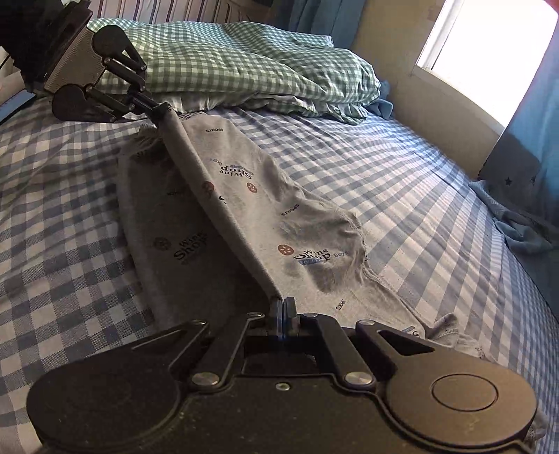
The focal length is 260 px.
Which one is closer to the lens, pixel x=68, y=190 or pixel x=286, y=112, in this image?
pixel x=68, y=190
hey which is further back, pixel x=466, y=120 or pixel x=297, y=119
pixel x=466, y=120
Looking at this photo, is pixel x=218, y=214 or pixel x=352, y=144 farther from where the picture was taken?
pixel x=352, y=144
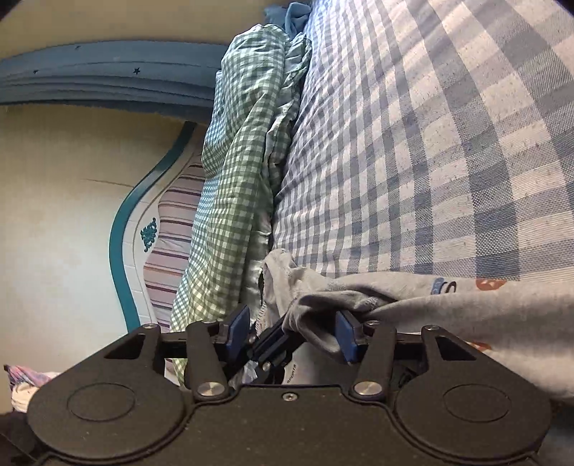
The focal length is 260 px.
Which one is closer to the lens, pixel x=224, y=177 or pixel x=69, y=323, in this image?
pixel x=224, y=177
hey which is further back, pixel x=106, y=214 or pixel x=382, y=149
pixel x=106, y=214
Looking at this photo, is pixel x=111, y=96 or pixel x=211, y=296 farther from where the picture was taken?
pixel x=111, y=96
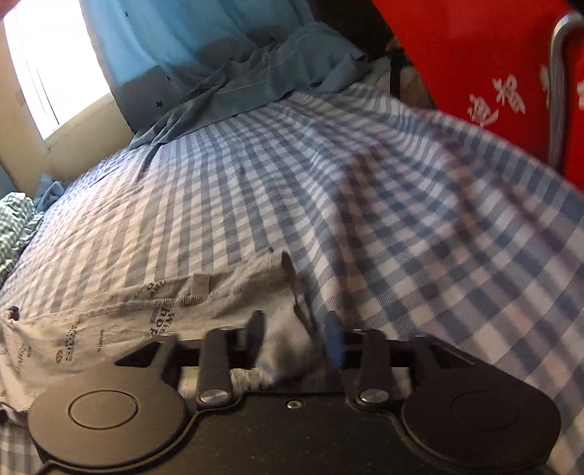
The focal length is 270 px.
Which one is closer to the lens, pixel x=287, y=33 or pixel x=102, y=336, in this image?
pixel x=102, y=336
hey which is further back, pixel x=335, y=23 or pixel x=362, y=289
pixel x=335, y=23
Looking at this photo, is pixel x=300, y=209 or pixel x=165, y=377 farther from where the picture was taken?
pixel x=300, y=209
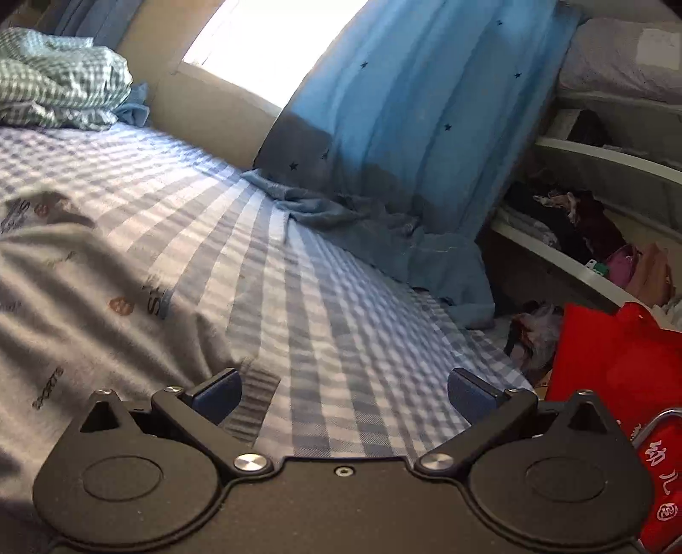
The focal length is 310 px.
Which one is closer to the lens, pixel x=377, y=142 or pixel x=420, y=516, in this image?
pixel x=420, y=516
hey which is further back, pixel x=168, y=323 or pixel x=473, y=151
pixel x=473, y=151
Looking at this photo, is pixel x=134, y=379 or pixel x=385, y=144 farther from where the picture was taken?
pixel x=385, y=144
